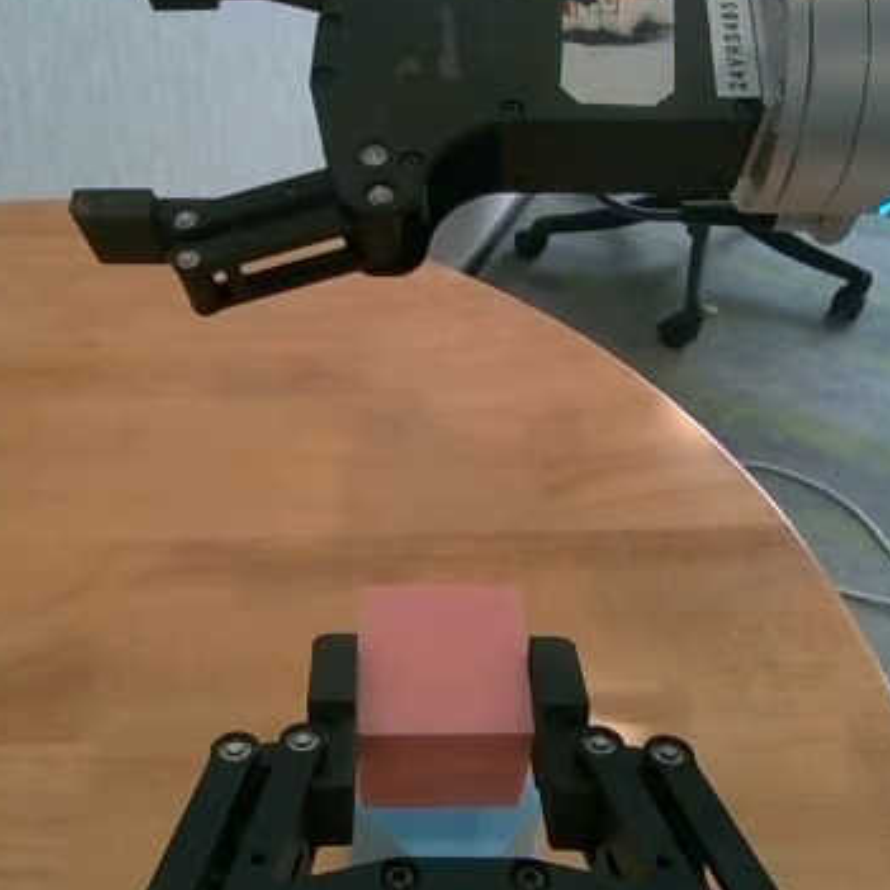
### is the pink block thinner than 6.6 centimetres across
True or false?
true

### I want to know how far the pink block is from the camera. Use centimeters. Reply in plain English.
16.1 centimetres, roughly.

